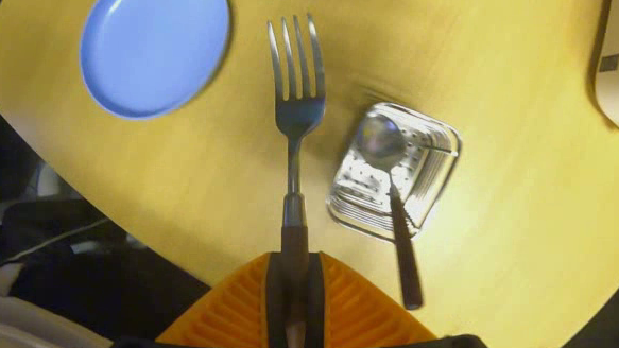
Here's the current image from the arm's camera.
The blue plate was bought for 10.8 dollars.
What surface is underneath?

It is a smooth yellow tabletop.

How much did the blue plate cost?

The blue plate cost 10.8 dollars.

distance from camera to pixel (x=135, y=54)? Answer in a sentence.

In this image, the depth of pixel (x=135, y=54) is roughly 0.343 m.

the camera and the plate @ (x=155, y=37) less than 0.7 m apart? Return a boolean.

True

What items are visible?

There is a fork, a spoon, a blue plate, a small clear or metallic container and an orange gripper.

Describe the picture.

An orange gripper holds a fork above a yellow table, with a blue plate to the upper left and a spoon over a small shiny container to the right.

